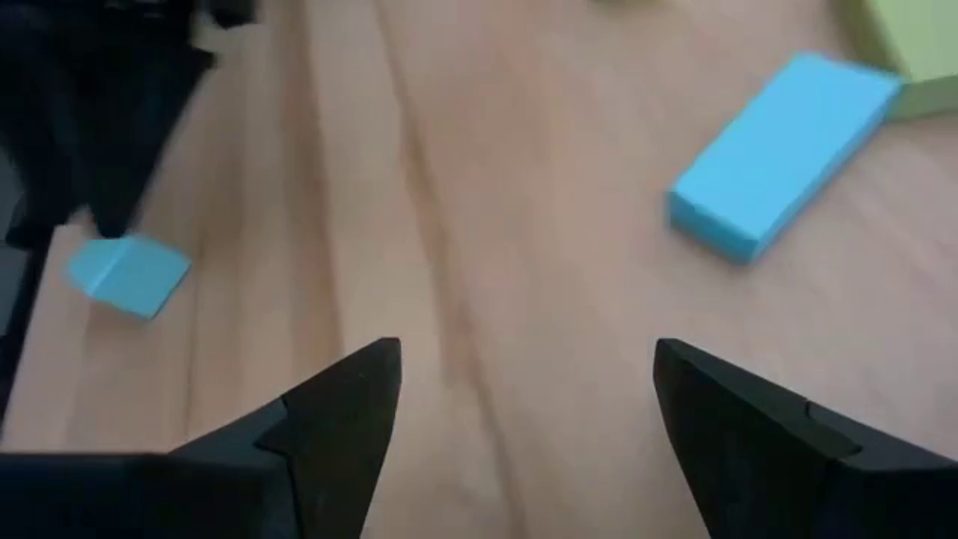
Q1. Should a helper move the light blue block @ (813,117) left or right, as seen here, to put it in line with the gripper?
A1. left

Q2. Tell me: right or left, which direction moves the gripper toward the green block @ (903,30)?
A2. right

Q3. which way does the green block @ (903,30) move in the image to get to the light blue block @ (813,117), up or down?
A3. down

Q4. Does moving the gripper forward 40 millimeters result in the fingertips stopping short of the green block @ (903,30)?
A4. yes

Q5. If the gripper travels 110 millimeters the way it's pointing, do its fingertips stop short of the point level with the light blue block @ (813,117)?
A5. no

